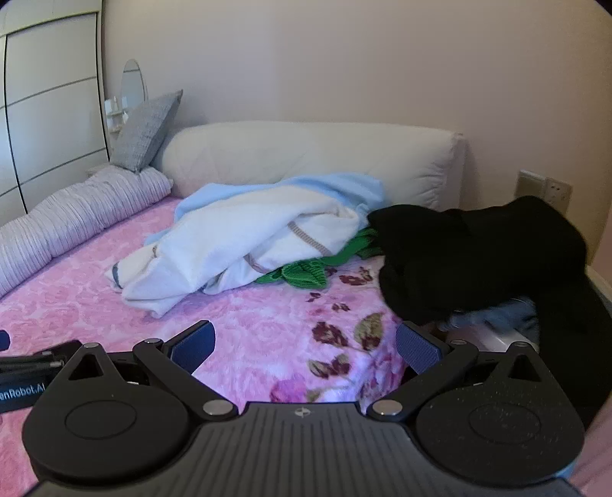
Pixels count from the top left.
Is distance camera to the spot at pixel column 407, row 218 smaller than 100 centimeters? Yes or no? Yes
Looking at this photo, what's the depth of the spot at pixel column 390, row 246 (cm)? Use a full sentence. From the lens, the spot at pixel column 390, row 246 is about 51.0 centimeters away.
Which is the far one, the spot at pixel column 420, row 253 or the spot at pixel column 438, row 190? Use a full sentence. Between the spot at pixel column 438, row 190 and the spot at pixel column 420, row 253, the one that lies farther from the camera is the spot at pixel column 438, row 190.
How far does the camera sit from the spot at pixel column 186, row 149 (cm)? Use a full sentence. Measured from the camera, the spot at pixel column 186, row 149 is 96.1 centimeters away.
